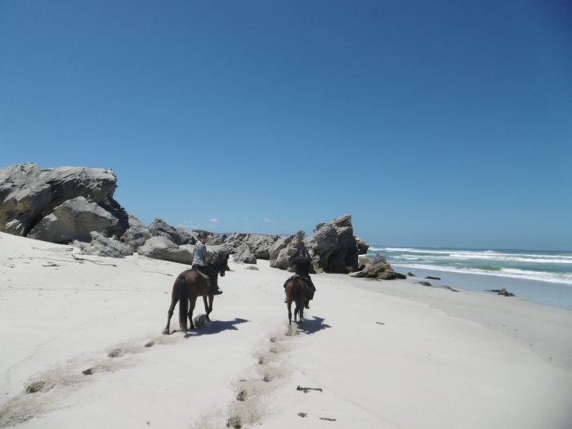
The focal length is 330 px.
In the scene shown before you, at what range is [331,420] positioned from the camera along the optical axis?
3863 millimetres

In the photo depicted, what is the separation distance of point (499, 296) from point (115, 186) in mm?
23995

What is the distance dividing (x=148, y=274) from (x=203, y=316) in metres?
5.98

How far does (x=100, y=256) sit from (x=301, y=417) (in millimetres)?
13057

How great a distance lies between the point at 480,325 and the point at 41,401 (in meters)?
10.5

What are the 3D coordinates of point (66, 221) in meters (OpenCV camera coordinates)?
(-11.54, 0.34, 17.17)

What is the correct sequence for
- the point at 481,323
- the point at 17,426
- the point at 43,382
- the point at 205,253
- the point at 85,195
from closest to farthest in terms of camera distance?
the point at 17,426 < the point at 43,382 < the point at 205,253 < the point at 481,323 < the point at 85,195

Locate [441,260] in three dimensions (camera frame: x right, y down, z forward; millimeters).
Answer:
(23777, 6989, 49875)

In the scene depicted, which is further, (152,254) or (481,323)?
(152,254)

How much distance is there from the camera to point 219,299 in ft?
35.1

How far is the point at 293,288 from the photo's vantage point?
8.13m

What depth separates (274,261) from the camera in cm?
2428

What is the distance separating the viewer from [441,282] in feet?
76.3

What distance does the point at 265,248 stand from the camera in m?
31.8

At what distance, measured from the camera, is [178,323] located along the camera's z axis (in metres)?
7.50

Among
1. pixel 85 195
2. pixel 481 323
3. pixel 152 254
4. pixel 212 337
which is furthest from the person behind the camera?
pixel 85 195

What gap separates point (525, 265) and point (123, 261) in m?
44.7

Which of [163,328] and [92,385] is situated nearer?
[92,385]

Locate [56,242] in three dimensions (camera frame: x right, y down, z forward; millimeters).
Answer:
(-12032, 1458, 17141)

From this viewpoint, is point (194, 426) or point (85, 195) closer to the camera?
point (194, 426)

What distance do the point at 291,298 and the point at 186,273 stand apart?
2633 mm

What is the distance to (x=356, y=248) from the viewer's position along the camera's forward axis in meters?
27.1

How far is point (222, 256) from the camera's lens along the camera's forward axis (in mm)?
8688
